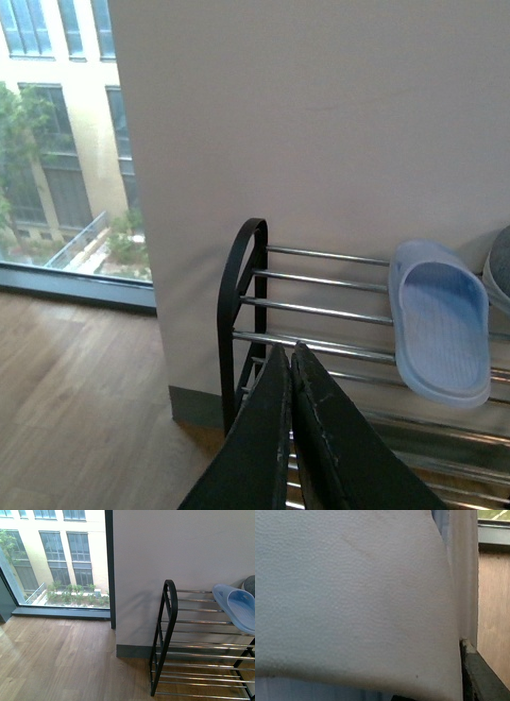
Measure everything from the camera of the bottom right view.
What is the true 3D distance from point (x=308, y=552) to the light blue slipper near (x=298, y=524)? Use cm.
About 0.5 cm

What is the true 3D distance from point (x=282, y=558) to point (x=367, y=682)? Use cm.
About 2.5 cm

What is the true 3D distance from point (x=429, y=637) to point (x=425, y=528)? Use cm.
About 2.1 cm

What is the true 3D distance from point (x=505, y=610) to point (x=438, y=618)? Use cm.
About 86.1 cm

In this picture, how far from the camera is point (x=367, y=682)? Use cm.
About 6.5 cm

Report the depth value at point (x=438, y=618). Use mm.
About 75 mm

